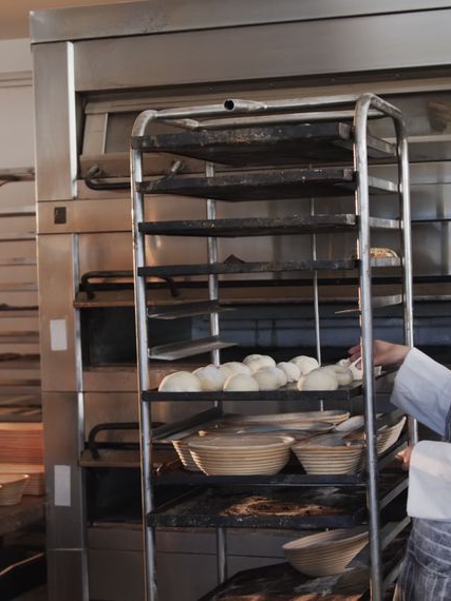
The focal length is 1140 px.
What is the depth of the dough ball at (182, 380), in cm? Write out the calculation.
Endpoints: (158, 385), (201, 385)
True size ≈ 10.1 cm
Apparent size = 201 − 158 = 43 px
Distance from the camera = focal length × true size / apparent size = 1140 × 10.1 / 43 = 267.8 cm
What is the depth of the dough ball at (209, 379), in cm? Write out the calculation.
Endpoints: (195, 374), (227, 374)
True size ≈ 7.9 cm
Apparent size = 227 − 195 = 32 px
Distance from the camera = focal length × true size / apparent size = 1140 × 7.9 / 32 = 281.4 cm
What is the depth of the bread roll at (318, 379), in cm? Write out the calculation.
Endpoints: (297, 383), (339, 383)
True size ≈ 9.5 cm
Apparent size = 339 − 297 = 42 px
Distance from the camera = focal length × true size / apparent size = 1140 × 9.5 / 42 = 257.9 cm
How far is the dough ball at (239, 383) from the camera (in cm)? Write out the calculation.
Endpoints: (223, 386), (259, 386)
True size ≈ 8.3 cm
Apparent size = 259 − 223 = 36 px
Distance from the camera = focal length × true size / apparent size = 1140 × 8.3 / 36 = 262.8 cm
